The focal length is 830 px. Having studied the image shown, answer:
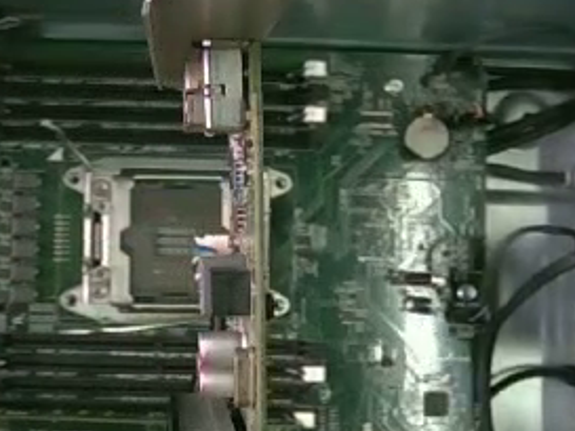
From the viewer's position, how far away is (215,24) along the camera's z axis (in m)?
0.137

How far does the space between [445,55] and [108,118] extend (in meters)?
0.159

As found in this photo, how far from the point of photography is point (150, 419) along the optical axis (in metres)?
0.369

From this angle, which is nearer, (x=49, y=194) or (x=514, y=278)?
(x=49, y=194)

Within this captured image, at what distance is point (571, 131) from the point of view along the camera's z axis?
0.429 m

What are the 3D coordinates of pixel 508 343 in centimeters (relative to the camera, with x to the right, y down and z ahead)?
(10.3, 6.1, 40.6)

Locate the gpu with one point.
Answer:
(243, 263)

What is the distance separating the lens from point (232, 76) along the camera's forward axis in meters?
0.142

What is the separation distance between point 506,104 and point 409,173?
66mm

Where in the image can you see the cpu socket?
[140, 230]

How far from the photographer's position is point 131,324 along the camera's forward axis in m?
0.370

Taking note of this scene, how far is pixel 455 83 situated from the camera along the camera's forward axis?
403 mm

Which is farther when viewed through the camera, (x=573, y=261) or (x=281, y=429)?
(x=281, y=429)

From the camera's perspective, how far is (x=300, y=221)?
387 millimetres

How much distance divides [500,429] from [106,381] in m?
0.188

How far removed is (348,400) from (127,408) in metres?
0.101

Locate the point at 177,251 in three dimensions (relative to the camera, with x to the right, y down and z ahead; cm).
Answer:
(-5.0, 1.6, 37.4)

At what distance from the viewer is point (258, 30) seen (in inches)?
5.50

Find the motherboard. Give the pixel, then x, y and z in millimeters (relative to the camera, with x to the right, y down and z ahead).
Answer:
[390, 263], at (46, 23, 392)
